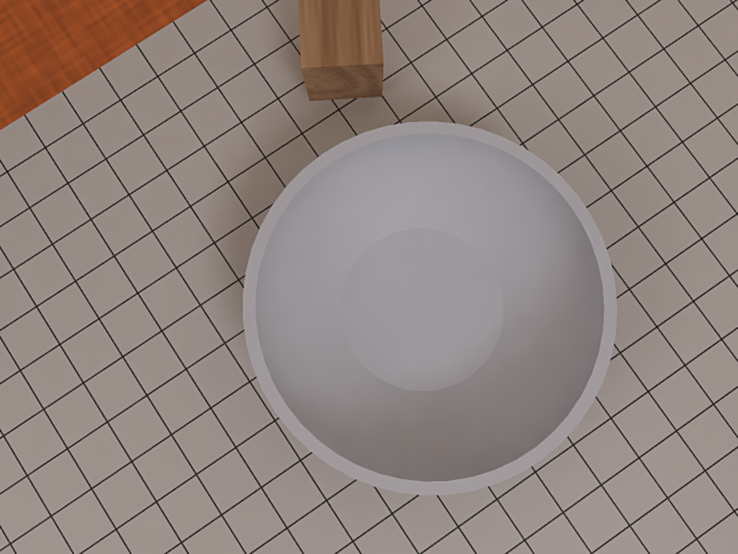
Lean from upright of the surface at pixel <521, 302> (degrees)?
60
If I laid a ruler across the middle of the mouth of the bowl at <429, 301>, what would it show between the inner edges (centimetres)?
13.1
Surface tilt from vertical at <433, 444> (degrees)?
47
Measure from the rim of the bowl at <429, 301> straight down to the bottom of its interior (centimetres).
3.6
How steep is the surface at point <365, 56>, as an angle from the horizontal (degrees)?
0
